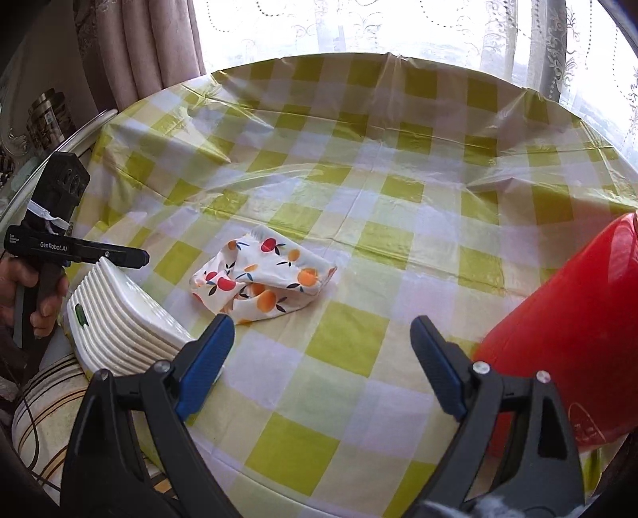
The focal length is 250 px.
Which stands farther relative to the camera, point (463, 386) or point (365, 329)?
point (365, 329)

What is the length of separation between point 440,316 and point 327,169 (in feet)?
0.878

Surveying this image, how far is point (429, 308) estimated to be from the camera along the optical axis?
0.671 ft

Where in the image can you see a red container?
(574, 327)

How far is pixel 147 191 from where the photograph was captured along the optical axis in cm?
35.0

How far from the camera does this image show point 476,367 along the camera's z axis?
67 millimetres

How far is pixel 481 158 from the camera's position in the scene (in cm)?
31.2

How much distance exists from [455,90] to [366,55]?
0.172 meters

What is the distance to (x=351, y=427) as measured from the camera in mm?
146

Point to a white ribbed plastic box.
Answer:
(120, 319)

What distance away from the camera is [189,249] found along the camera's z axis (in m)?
0.283

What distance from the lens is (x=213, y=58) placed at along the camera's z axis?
0.447 m

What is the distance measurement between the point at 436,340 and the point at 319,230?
8.22 inches

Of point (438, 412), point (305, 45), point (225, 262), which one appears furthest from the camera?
point (305, 45)

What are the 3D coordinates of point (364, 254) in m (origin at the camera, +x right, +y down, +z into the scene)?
(0.043, 0.007, 0.253)

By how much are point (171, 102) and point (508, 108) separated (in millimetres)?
639

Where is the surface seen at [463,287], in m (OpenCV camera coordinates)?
(0.139, 0.039, 0.213)

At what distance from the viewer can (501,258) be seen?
0.749 feet

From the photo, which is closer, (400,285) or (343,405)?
(343,405)
